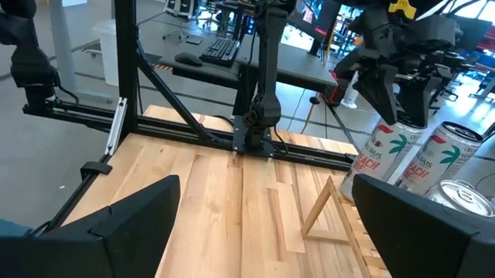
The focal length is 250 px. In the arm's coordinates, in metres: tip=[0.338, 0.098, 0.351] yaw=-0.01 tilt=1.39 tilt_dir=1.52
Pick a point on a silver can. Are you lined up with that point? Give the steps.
Silver can: at (449, 192)
Spot straight below the gripper: below the picture
Error right in the picture ≈ 0.246 m
Error up in the picture ≈ 0.128 m
Picture right, in the arm's axes = (cos(yaw), sin(yaw)) = (cos(-0.01), sin(-0.01)) = (1.000, -0.010)
Picture up, in the arm's axes = (-sin(yaw), cos(yaw)) = (0.010, 1.000)
Move = error right * picture right + error up * picture up = 0.246 * (1.000, -0.010) + 0.128 * (0.010, 1.000) = (0.247, 0.126) m
Goal = tip + move = (0.338, 0.098) + (0.247, 0.126) = (0.585, 0.224) m
Distance to move = sqrt(0.247^2 + 0.126^2) = 0.277 m
Lined up (within 0.02 m)? 0.277 >= 0.02, so no
